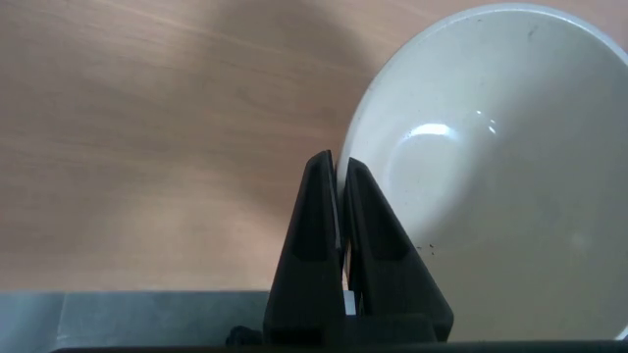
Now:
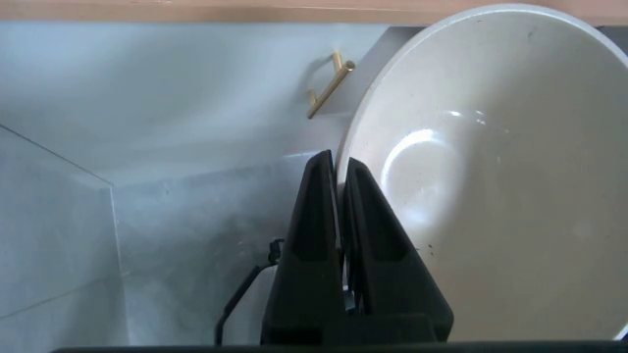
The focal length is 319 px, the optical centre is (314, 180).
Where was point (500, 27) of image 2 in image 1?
moved
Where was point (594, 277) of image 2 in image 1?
out of view
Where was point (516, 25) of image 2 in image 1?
moved
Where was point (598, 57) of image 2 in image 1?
moved
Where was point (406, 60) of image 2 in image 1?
moved
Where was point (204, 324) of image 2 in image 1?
out of view
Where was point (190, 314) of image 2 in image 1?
out of view
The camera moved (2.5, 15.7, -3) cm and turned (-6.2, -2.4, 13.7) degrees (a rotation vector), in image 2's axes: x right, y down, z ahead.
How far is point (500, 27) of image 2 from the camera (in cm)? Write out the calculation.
Match in image 1: it moved, so can't triangulate
Depth by eye ≈ 14.5 cm
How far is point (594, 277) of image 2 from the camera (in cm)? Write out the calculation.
Match in image 1: out of view, so can't triangulate
Depth by eye ≈ 16.2 cm
